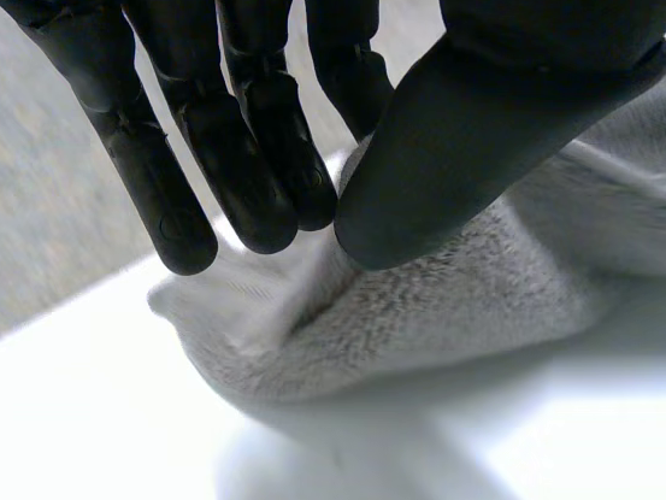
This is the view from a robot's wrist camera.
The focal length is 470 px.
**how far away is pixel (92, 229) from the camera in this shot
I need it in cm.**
60.4 cm

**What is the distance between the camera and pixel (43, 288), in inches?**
23.4 in

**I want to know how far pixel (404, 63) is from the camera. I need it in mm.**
746 mm

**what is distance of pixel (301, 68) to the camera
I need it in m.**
0.677 m

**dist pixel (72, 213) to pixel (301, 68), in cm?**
36.7 cm

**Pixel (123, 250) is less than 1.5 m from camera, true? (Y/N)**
Y

